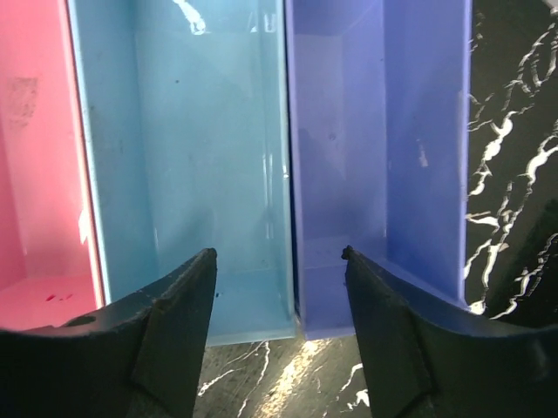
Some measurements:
Between the surface at (98, 31) and the purple bin at (375, 147), which is nearer the lens?
the surface at (98, 31)
Of the two, the pink bin at (35, 156) and the surface at (491, 300), which is closest to the camera?
the pink bin at (35, 156)
How long would a straight line from the purple bin at (375, 147) to the pink bin at (35, 156) be?
around 19.3 cm
I'd like the distance from the camera to the light blue bin at (200, 173).
around 19.9 cm
Can you tell how far the surface at (360, 38) is from the camera?
around 19.8 cm
Camera-to-surface at (421, 82) range?
around 16.7 cm
Guess how far the surface at (336, 249) is from the lens.
around 21.6 cm
How far does the surface at (389, 54) lie from the point of view of this shot?
around 19.6 cm
